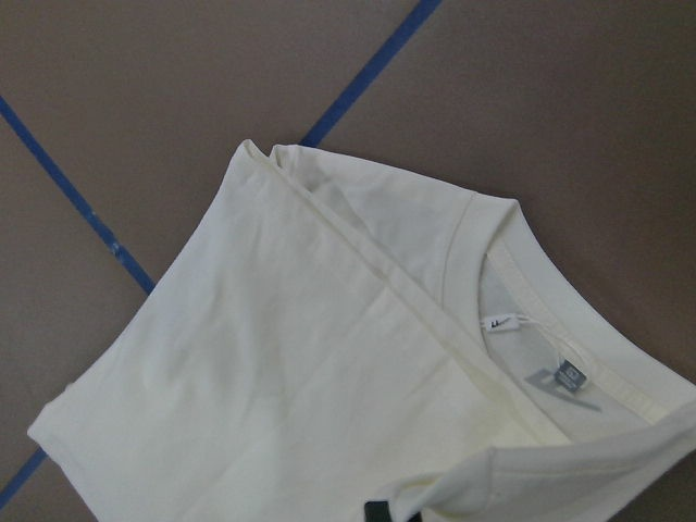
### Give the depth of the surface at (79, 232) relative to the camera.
Maybe 37.5 centimeters.

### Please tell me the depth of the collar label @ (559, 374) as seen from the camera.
Around 27.0 centimeters.

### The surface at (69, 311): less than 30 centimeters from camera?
No

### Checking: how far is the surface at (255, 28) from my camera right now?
Roughly 32.1 centimeters.

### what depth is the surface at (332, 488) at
Its depth is about 31.8 centimeters.

